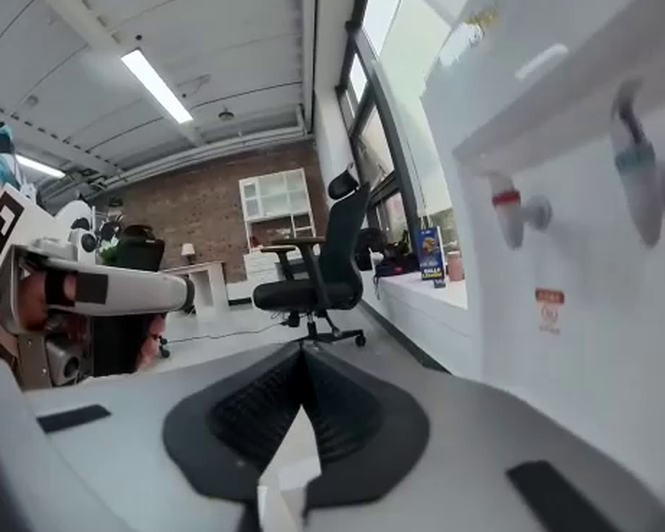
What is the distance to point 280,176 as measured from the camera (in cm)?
298.3

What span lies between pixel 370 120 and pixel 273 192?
5.643 ft

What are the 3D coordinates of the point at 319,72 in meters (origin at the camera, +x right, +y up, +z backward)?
(-0.078, 2.101, -1.844)

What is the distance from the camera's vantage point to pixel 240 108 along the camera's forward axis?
2434 mm

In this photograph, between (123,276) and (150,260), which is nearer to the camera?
(123,276)

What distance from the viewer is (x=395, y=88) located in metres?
1.222

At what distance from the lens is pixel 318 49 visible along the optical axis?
4.966 feet

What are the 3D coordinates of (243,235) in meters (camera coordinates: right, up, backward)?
(-1.398, 0.459, -3.202)

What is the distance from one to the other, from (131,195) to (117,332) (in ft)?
15.289

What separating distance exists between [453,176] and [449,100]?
0.086 meters

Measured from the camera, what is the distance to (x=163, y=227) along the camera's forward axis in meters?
3.026

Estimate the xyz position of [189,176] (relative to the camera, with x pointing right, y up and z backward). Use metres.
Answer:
(-2.411, 1.485, -3.009)

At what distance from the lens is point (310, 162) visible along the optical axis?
3.191 m

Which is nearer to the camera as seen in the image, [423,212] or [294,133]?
[423,212]

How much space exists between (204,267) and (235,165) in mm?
1741

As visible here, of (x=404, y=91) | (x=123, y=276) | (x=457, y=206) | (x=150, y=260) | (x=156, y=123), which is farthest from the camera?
(x=156, y=123)

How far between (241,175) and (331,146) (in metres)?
1.718

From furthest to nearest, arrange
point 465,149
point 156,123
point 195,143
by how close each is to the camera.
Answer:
point 195,143, point 156,123, point 465,149

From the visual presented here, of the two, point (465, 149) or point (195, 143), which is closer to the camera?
point (465, 149)

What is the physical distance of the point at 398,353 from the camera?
1236 mm

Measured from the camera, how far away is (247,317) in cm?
248.3

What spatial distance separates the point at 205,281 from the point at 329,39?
11.017 ft

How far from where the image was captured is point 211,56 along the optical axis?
1.420 metres
